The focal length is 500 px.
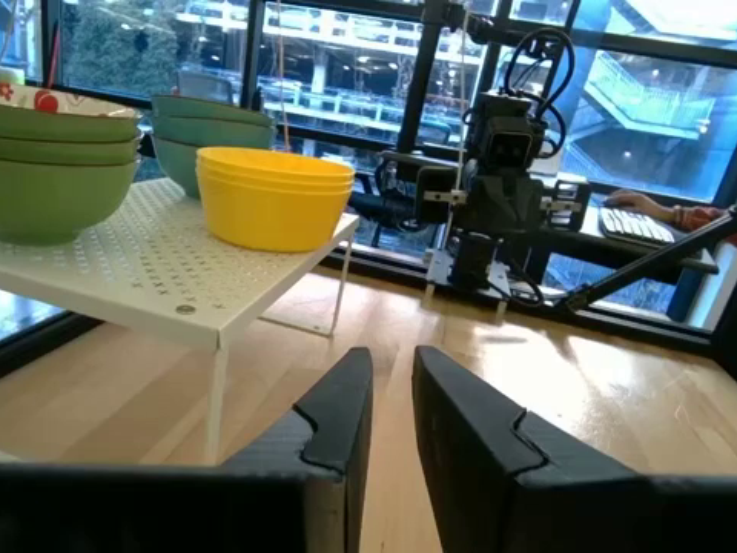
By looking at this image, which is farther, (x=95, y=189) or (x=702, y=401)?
(x=702, y=401)

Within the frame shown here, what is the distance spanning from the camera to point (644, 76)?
214.0cm

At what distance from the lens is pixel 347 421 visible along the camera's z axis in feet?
0.23

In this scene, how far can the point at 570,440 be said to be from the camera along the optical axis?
6.6 cm

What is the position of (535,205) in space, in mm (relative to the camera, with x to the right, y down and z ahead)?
(186, -80, 572)

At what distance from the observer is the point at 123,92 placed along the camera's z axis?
8.297ft

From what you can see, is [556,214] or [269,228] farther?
[556,214]

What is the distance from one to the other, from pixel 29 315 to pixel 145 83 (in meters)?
2.45

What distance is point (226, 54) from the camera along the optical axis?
237.9 centimetres

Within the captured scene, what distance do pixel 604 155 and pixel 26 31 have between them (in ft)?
9.15

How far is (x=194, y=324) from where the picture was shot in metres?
0.23

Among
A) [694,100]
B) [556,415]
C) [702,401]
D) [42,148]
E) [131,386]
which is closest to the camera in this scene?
[42,148]

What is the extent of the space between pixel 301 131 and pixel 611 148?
1407 millimetres

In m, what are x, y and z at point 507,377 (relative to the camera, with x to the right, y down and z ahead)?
(0.150, 0.110, 0.551)

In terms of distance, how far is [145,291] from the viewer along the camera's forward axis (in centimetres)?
25.8

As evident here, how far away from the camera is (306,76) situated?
234.5 centimetres

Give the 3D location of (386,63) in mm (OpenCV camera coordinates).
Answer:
(77, -973, 2290)

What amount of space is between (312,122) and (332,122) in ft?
0.32

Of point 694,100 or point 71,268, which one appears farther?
point 694,100

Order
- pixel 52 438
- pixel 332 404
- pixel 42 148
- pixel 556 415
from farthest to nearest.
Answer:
pixel 556 415, pixel 52 438, pixel 42 148, pixel 332 404

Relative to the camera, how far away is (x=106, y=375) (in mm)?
411

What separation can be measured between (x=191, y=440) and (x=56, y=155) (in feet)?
0.69

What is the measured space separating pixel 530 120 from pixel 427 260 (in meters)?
0.30
